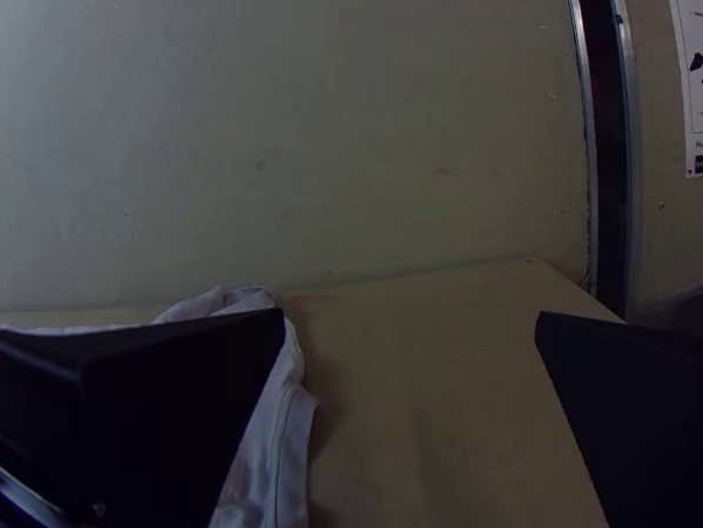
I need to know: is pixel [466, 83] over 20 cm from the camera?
yes

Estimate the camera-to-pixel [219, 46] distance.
49.5 cm

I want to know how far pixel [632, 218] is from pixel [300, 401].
57.0 cm

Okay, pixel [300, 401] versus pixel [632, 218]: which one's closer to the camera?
pixel [300, 401]

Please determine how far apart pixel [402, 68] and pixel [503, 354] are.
38.9 cm

